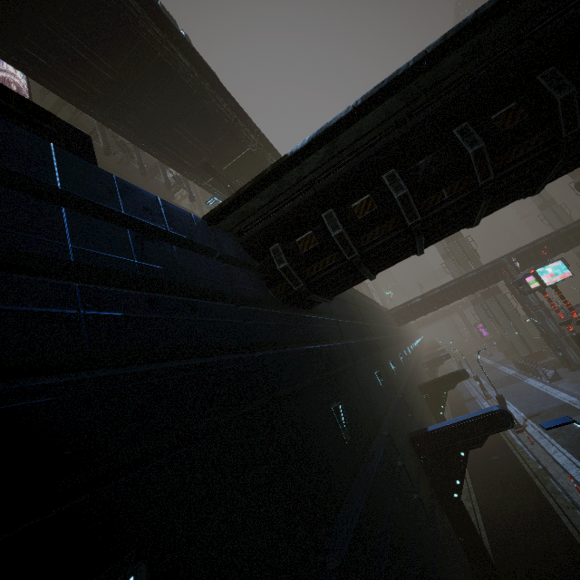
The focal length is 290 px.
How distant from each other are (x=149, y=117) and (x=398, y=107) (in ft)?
46.6

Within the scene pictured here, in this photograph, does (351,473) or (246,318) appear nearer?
(246,318)

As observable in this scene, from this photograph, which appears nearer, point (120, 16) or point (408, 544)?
point (408, 544)

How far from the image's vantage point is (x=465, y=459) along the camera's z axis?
10.7m

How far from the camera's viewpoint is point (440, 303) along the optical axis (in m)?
32.0

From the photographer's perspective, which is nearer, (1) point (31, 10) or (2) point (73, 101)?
(1) point (31, 10)

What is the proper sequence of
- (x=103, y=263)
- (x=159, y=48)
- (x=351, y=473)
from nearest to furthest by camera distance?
(x=103, y=263) < (x=351, y=473) < (x=159, y=48)

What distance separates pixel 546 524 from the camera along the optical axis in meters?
11.3

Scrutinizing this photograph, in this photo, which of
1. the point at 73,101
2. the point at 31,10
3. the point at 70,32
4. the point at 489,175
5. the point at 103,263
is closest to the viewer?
the point at 103,263

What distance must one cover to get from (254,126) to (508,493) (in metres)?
24.4

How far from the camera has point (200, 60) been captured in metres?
14.1

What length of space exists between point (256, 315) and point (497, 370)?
154 feet

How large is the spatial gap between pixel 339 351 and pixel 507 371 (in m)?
39.6

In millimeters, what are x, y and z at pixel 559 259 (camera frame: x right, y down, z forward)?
(19814, -2231, 21312)

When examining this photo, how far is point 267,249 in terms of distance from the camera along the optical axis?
21.8ft

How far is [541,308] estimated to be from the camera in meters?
28.1

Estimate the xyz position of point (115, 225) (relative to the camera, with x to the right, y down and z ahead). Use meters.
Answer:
(-2.32, -0.86, 3.85)

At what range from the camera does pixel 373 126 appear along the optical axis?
5.55m

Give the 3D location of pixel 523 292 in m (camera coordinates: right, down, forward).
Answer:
(19.33, 0.19, 24.02)

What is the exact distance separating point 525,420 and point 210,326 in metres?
26.5

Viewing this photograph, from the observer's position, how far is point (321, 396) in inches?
271

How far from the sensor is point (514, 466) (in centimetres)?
1602

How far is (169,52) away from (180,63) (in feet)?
2.20
